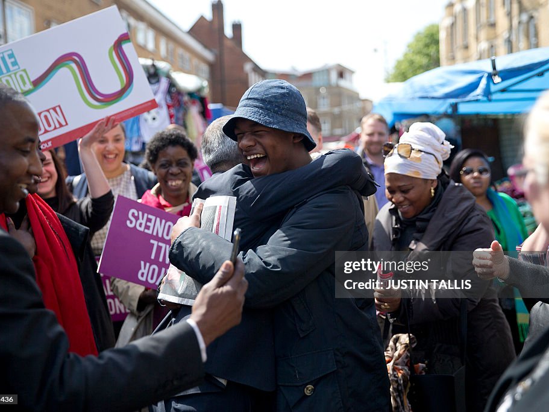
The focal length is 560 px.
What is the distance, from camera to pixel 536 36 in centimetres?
2096

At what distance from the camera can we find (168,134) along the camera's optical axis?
444 centimetres

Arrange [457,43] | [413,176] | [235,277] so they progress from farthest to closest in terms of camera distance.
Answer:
[457,43]
[413,176]
[235,277]

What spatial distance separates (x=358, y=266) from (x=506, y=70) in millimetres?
3739

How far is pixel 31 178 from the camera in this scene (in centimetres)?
183

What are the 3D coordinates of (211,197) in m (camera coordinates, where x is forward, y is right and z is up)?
(2.48, -0.28, 0.04)

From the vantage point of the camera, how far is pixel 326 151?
8.52ft

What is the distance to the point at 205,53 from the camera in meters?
37.1

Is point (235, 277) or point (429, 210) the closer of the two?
point (235, 277)

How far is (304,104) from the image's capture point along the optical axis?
2496mm

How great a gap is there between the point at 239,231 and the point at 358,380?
958 millimetres

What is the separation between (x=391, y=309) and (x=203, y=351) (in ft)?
5.66

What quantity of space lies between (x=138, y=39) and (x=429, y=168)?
23300mm

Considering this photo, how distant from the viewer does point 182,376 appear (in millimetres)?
1733

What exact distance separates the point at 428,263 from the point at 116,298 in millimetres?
2283

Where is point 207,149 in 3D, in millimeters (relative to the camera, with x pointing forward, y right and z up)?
(3170, -377, 316)

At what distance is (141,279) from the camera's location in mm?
3588

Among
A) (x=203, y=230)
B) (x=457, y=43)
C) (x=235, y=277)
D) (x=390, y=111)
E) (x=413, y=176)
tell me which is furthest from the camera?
(x=457, y=43)

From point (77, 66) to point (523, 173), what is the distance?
10.6ft

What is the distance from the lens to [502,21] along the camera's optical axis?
27.2 meters

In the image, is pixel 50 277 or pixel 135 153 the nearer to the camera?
pixel 50 277

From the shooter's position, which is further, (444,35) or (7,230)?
(444,35)

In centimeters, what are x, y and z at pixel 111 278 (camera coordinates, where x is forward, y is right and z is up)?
(407, -118, -52)
